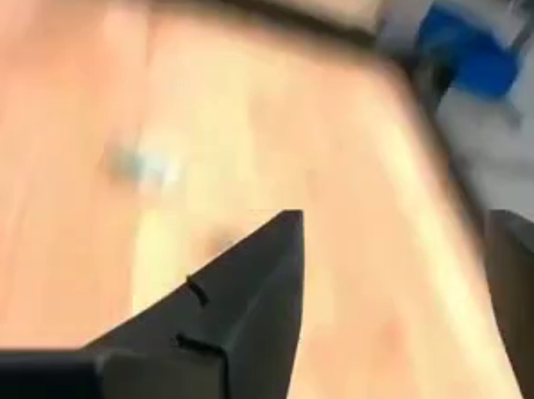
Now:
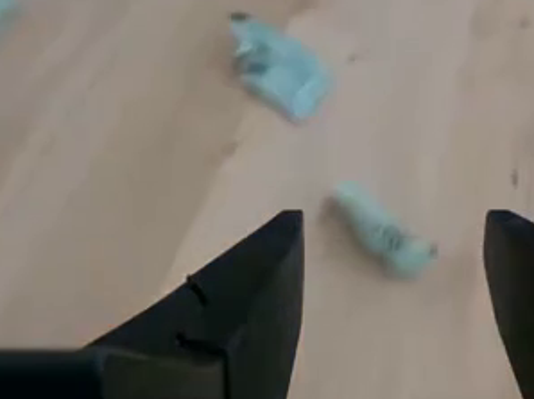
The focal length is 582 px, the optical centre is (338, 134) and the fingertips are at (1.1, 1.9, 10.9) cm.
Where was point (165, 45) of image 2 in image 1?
[66, 162]
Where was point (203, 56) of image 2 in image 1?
[94, 168]
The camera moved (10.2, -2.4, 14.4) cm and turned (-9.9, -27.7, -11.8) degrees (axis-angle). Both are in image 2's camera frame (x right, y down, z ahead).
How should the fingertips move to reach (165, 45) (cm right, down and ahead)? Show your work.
Same point in image 1: (66, 162)
Lens distortion: small
With the camera's turn undone = (66, 162) rotated by (9.9, 27.7, 11.8) degrees = (373, 38)
Disparity in x = 373 - 165 = 208 px
Pixels from centre = 373 - 338 = 35 px
Depth = (focal length * move right - pixels from centre * move ahead) / disparity = (582 * 10.2 - 35 * 14.4) / 208 = (5936.4 - 504) / 208 = 5432.4 / 208 = 26.1 cm
Right of the camera = (x - centre x) * depth / focal length = (165 - 338) * 26.1 / 582 = -7.8 cm
Down from the camera = (y - centre y) * depth / focal length = (45 - 134) * 26.1 / 582 = -4.0 cm
From the fingertips = (right, down, depth) - fingertips = (-7.8, -4.0, 26.1) - (1.1, 1.9, 10.9) = (-8.9, -5.9, 15.2) cm
Between the fingers? no
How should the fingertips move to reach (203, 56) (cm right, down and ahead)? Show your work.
Same point in image 1: (94, 168)
Lens distortion: small
With the camera's turn undone = (94, 168) rotated by (9.9, 27.7, 11.8) degrees = (395, 48)
Disparity in x = 395 - 203 = 192 px
Pixels from centre = 395 - 338 = 57 px
Depth = (focal length * move right - pixels from centre * move ahead) / disparity = (582 * 10.2 - 57 * 14.4) / 192 = (5936.4 - 820.8) / 192 = 5115.6 / 192 = 26.6 cm
Right of the camera = (x - centre x) * depth / focal length = (203 - 338) * 26.6 / 582 = -6.2 cm
Down from the camera = (y - centre y) * depth / focal length = (56 - 134) * 26.6 / 582 = -3.6 cm
From the fingertips = (right, down, depth) - fingertips = (-6.2, -3.6, 26.6) - (1.1, 1.9, 10.9) = (-7.3, -5.5, 15.7) cm
Between the fingers? no
